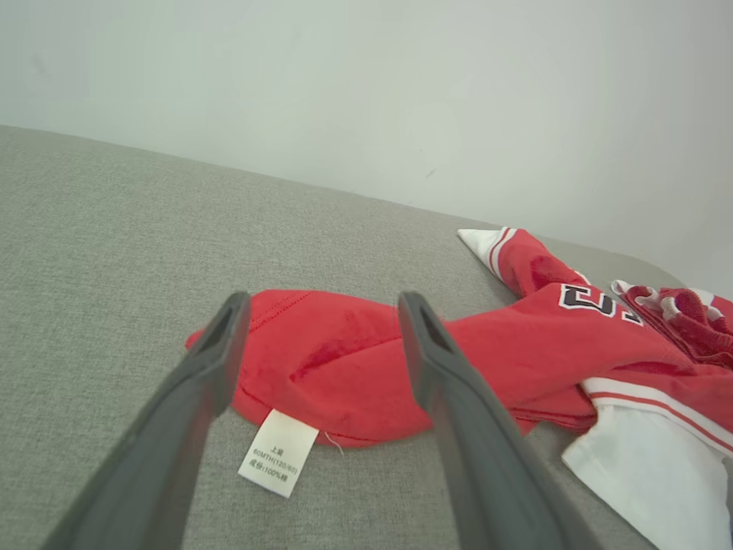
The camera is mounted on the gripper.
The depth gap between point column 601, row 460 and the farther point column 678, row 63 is 37.1 cm.
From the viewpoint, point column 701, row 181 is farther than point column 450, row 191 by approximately 10.3 cm.
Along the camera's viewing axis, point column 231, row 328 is 8.4 cm out.
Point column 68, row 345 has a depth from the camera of 16.0 cm.
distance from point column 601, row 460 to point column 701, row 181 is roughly 77.9 cm
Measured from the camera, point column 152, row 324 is 18.4 cm away.
